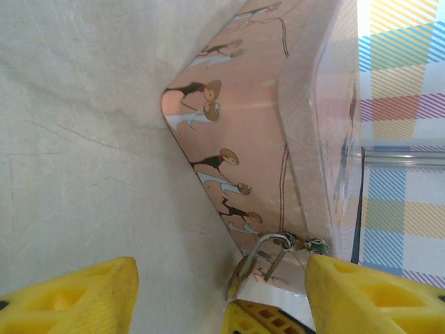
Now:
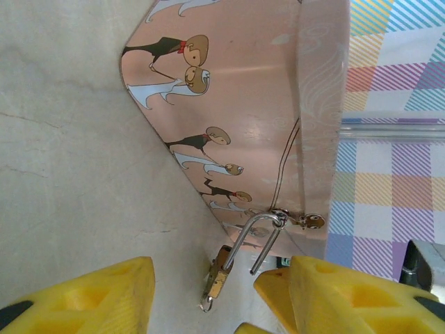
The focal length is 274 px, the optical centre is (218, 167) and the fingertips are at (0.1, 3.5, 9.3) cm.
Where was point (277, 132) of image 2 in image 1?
[273, 154]
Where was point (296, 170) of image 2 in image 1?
[294, 190]
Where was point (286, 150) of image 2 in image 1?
[283, 171]
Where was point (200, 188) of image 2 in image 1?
[219, 208]
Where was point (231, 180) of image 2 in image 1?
[243, 200]
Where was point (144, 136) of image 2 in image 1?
[177, 159]
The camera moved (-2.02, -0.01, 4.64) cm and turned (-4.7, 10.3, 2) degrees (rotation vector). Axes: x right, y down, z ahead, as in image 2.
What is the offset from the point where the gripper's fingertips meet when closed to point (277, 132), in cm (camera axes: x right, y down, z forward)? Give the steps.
In image 1: (273, 154)
Lens distortion: small
With the camera's turn undone = (273, 154) rotated by (4.7, -10.3, -2) degrees = (222, 131)
Disparity in x = 222 - 277 = -55 px
Pixels from centre = 222 - 218 = 4 px
Depth = (focal length * move right - pixels from centre * move ahead) / disparity = (274 * (-2.02) - 4 * 4.64) / (-55) = (-553.48 - 18.56) / (-55) = -572.04 / (-55) = 10.4 cm
Right of the camera = (x - centre x) * depth / focal length = (277 - 218) * 10.4 / 274 = 2.2 cm
Down from the camera = (y - centre y) * depth / focal length = (132 - 167) * 10.4 / 274 = -1.3 cm
Offset = (right, down, depth) - fingertips = (2.2, -1.3, 10.4) - (0.1, 3.5, 9.3) = (2.1, -4.8, 1.1) cm
Would the fingertips close on that exact spot? no
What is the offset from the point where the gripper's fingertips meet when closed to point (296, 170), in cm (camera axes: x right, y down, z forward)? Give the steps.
In image 1: (294, 190)
Lens distortion: small
With the camera's turn undone = (294, 190) rotated by (4.7, -10.3, -2) degrees = (243, 165)
Disparity in x = 243 - 296 = -53 px
Pixels from centre = 243 - 218 = 25 px
Depth = (focal length * move right - pixels from centre * move ahead) / disparity = (274 * (-2.02) - 25 * 4.64) / (-53) = (-553.48 - 116) / (-53) = -669.48 / (-53) = 12.6 cm
Right of the camera = (x - centre x) * depth / focal length = (296 - 218) * 12.6 / 274 = 3.6 cm
Down from the camera = (y - centre y) * depth / focal length = (170 - 167) * 12.6 / 274 = 0.1 cm
Offset = (right, down, depth) - fingertips = (3.6, 0.1, 12.6) - (0.1, 3.5, 9.3) = (3.5, -3.4, 3.3) cm
Would the fingertips close on that exact spot? no
